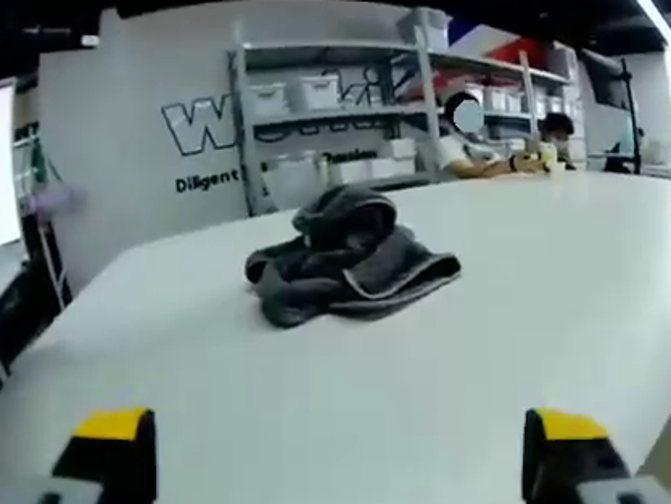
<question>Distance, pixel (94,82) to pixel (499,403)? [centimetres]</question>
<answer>Approximately 314.6 cm.</answer>
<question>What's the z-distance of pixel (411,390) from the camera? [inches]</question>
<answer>Its depth is about 8.8 in.</answer>
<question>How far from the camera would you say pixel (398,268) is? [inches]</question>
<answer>15.3 in, roughly.</answer>
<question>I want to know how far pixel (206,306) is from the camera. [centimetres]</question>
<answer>Its depth is about 43.2 cm.</answer>
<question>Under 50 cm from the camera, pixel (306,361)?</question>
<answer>yes</answer>
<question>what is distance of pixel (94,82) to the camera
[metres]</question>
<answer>1.986 m.</answer>
